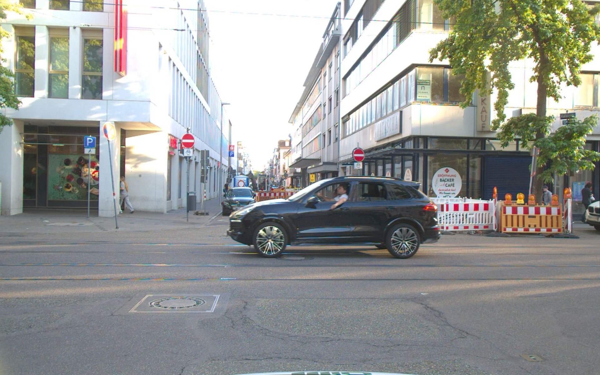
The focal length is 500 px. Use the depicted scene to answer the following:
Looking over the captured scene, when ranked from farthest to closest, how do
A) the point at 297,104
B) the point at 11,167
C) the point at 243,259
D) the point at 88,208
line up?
1. the point at 297,104
2. the point at 88,208
3. the point at 11,167
4. the point at 243,259

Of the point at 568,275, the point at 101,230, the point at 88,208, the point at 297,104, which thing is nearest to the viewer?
the point at 568,275

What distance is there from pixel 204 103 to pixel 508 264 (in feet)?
114

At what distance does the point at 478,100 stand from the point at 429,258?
13.9 metres

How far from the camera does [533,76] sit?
63.4ft

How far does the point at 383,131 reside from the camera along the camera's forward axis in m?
27.1

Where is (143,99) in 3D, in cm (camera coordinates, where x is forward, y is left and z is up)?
(2104, 674, 336)

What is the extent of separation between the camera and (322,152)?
178 feet

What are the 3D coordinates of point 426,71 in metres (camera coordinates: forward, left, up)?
(23.01, -5.53, 4.91)

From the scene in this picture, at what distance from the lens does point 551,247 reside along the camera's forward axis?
42.4 feet

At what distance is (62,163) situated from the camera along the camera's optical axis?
79.6ft

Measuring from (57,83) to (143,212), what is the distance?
6.61 meters

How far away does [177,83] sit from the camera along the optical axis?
2840 cm

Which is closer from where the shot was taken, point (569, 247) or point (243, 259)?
point (243, 259)

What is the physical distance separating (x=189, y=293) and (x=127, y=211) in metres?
17.9

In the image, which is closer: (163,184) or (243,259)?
(243,259)

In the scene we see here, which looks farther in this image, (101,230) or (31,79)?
(31,79)

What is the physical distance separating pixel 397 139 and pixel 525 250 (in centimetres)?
1324

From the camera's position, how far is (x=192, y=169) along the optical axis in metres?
35.9

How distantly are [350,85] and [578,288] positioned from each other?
3222 cm

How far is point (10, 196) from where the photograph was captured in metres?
20.6

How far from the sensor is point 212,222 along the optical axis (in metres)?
21.6

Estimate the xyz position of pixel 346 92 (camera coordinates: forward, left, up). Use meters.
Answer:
(41.24, -3.39, 7.17)
